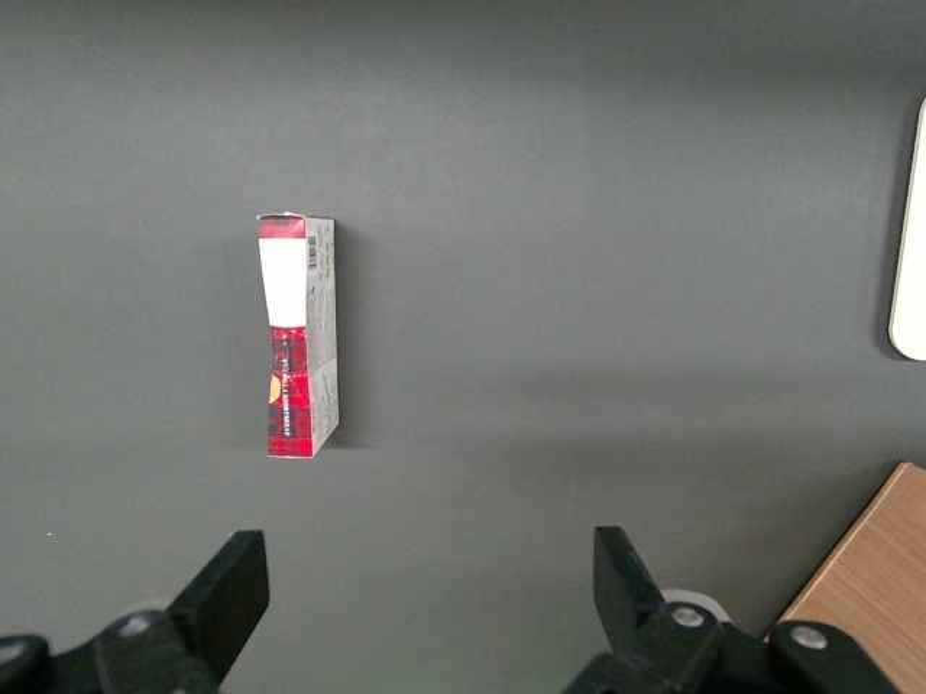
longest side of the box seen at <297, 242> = 20.4 centimeters
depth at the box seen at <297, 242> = 43.1 centimeters
